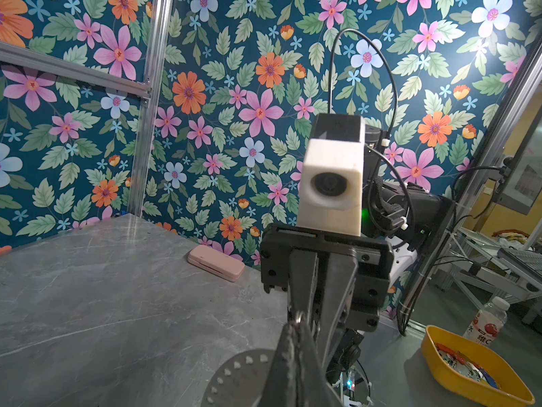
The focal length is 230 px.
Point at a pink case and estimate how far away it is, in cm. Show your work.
Position in the image: (215, 263)
Edge pixels: (190, 251), (241, 274)
Size in the image = sqrt((241 - 190)^2 + (274 - 251)^2) = 56 px
True size: about 16.9 cm
Depth = focal length * true size / size in the image = 230 * 16.9 / 56 = 69.4 cm
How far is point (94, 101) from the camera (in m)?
0.609
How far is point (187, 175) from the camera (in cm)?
80.7
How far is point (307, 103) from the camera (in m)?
0.685
